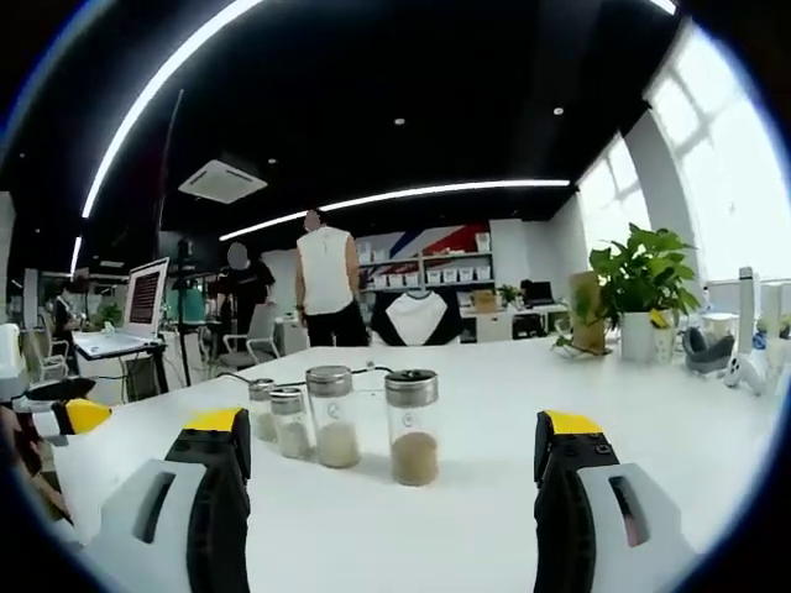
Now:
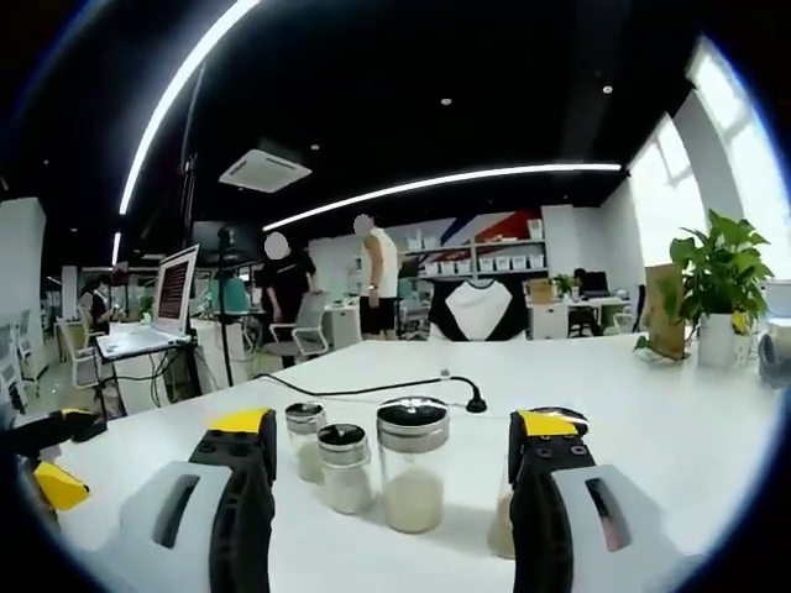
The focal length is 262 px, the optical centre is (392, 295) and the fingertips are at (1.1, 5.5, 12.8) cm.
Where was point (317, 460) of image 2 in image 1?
[274, 423]
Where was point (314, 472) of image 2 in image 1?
[271, 434]
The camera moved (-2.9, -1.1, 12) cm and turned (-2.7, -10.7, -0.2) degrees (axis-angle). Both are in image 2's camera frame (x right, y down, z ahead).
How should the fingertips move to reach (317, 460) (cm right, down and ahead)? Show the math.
Match in image 1: (274, 423)
Lens distortion: too large to triangulate
Depth by eye ≈ 23.2 cm
Right of the camera ≈ -8.1 cm
Down from the camera ≈ 17.7 cm
From the fingertips = (right, down, depth) − fingertips = (-8.1, 17.7, 23.2) − (1.1, 5.5, 12.8) = (-9.2, 12.2, 10.4) cm
Between the fingers? no
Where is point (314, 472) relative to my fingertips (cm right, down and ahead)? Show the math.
Match in image 1: (271, 434)
Lens distortion: too large to triangulate
Depth by eye ≈ 23.2 cm
Right of the camera ≈ -8.7 cm
Down from the camera ≈ 19.6 cm
From the fingertips = (right, down, depth) − fingertips = (-8.7, 19.6, 23.2) − (1.1, 5.5, 12.8) = (-9.8, 14.1, 10.4) cm
Between the fingers? no
